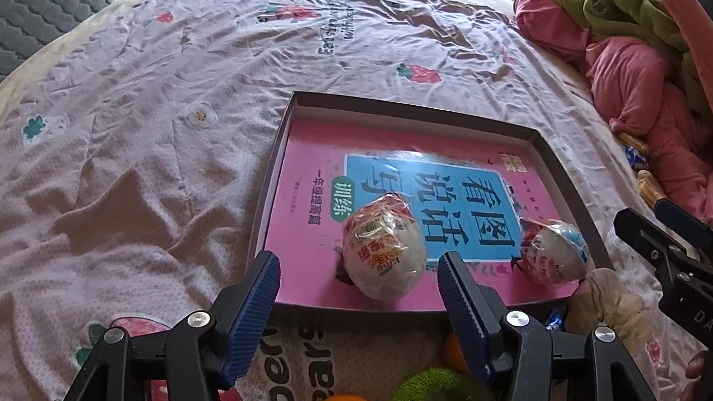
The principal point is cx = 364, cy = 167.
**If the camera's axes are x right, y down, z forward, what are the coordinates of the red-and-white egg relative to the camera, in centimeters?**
(1.3, 4.8, 17.3)

